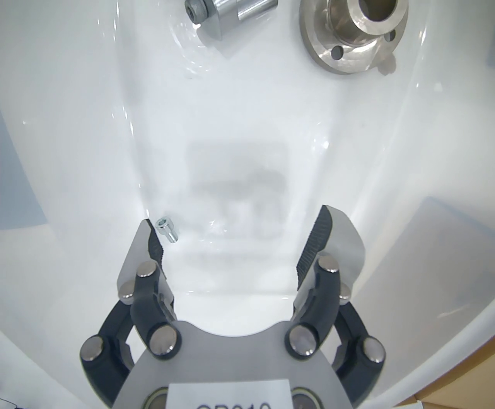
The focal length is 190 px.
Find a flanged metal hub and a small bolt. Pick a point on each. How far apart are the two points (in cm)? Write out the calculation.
Flanged metal hub: at (354, 35), depth ≈ 8.2 cm
Small bolt: at (166, 230), depth ≈ 15.0 cm
Gap across the image ≈ 15.4 cm
Depth gap = 15.0 - 8.2 = 6.8 cm
Distance = √(gap across the image² + depth gap²) = √(15.4² + 6.8²) = 16.8 cm
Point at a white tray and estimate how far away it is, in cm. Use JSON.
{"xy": [405, 162], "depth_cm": 13.3}
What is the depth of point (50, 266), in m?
0.167
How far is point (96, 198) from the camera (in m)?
0.138
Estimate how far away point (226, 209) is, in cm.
14.9
